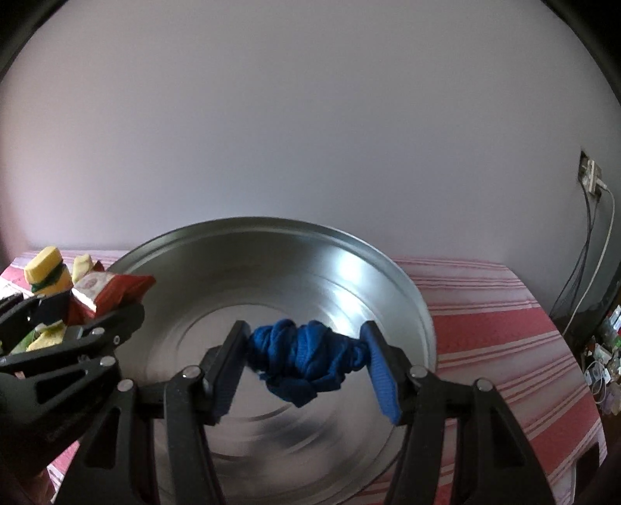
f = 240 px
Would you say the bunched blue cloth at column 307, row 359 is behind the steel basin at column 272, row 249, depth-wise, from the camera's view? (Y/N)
N.

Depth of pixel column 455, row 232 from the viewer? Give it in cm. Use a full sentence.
The distance between the lens and pixel column 455, row 232 is 25.8 centimetres.

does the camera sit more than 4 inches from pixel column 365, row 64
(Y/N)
Y.

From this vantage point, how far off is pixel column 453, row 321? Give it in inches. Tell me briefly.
Pixel column 453, row 321 is at a depth of 7.5 inches.

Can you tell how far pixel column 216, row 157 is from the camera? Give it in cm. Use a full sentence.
Pixel column 216, row 157 has a depth from the camera of 22.8 centimetres.

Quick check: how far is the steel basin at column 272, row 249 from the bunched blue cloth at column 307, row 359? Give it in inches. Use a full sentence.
The bunched blue cloth at column 307, row 359 lies at a distance from the steel basin at column 272, row 249 of about 5.6 inches.

